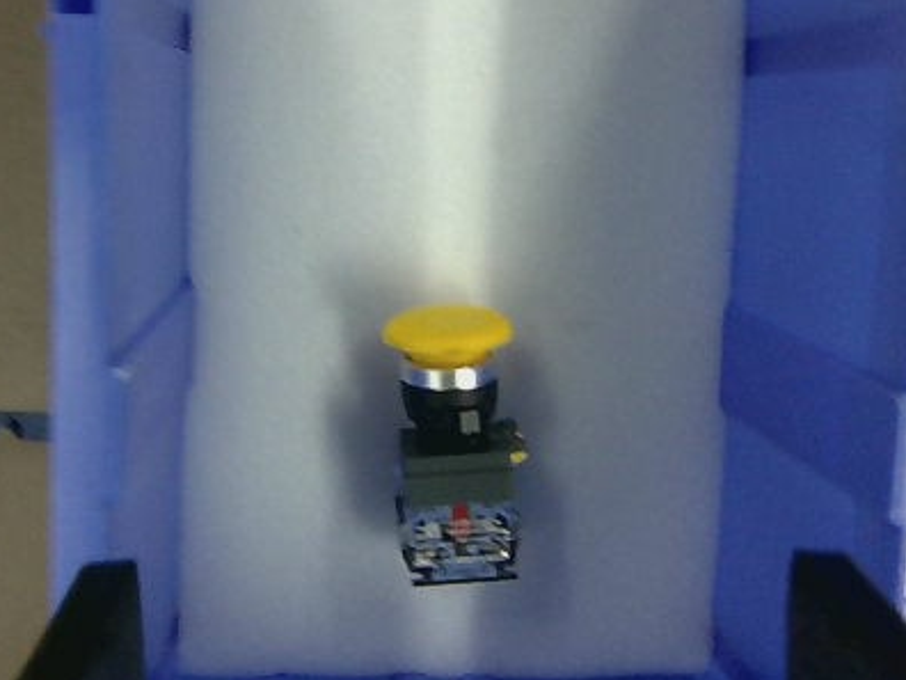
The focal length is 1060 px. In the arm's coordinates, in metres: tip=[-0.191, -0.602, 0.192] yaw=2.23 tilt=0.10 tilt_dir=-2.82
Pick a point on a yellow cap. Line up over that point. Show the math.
Yellow cap: pixel (454, 335)
Spot straight below the gripper: (403, 382)
Offset right in the picture: about 0.016 m
Offset up in the picture: about 0.014 m
Picture right, in the arm's axes = (cos(yaw), sin(yaw)) = (cos(2.23), sin(2.23)) = (-0.612, 0.790)
Picture up, in the arm's axes = (-sin(yaw), cos(yaw)) = (-0.790, -0.612)
Move = offset right * picture right + offset up * picture up = 0.016 * (-0.612, 0.790) + 0.014 * (-0.790, -0.612) = (-0.021, 0.004) m
Goal = tip + move = (-0.191, -0.602) + (-0.021, 0.004) = (-0.212, -0.598) m
Distance to move = sqrt((-0.021)^2 + 0.004^2) = 0.021 m
Lined up already (within 0.02 m)? 0.021 >= 0.02, so no
